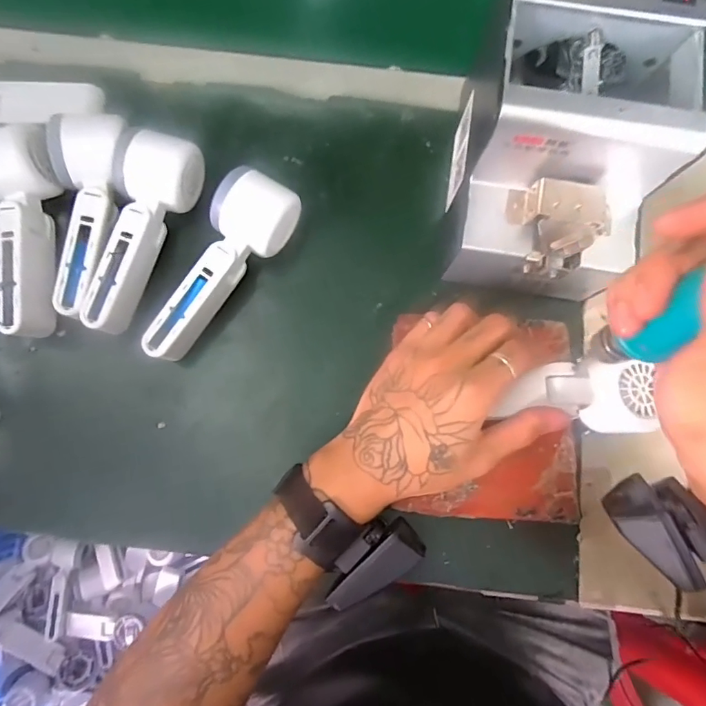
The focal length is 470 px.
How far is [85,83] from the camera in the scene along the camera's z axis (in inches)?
15.55

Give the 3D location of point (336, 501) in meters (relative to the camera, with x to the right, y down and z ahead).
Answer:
(-0.011, 0.092, 0.296)

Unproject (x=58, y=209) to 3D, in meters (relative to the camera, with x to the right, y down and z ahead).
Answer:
(-0.246, -0.120, 0.383)

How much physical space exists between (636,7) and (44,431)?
504mm

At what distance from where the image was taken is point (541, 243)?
32.5cm

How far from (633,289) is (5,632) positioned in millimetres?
967

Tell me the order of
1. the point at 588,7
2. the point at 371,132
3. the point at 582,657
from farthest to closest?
the point at 582,657
the point at 371,132
the point at 588,7

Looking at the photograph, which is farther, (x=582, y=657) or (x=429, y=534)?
(x=582, y=657)

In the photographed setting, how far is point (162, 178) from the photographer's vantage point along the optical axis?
358mm

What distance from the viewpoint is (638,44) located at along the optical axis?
0.982ft

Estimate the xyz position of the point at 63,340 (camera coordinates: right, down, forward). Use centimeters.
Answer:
(-24.1, -1.1, 38.6)

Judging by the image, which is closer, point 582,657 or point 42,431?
point 42,431

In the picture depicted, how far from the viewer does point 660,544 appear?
10.29 inches

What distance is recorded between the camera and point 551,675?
47.7 cm

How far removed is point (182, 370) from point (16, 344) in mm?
131

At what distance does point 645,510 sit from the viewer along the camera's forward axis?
0.852ft

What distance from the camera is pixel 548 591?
0.360 m

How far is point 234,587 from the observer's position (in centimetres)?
29.3

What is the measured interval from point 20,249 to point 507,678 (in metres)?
0.544

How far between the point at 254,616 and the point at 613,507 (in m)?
0.221

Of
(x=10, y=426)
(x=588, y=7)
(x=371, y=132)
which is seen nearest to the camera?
(x=588, y=7)

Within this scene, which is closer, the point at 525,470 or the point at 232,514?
the point at 525,470

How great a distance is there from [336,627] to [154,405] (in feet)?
0.972
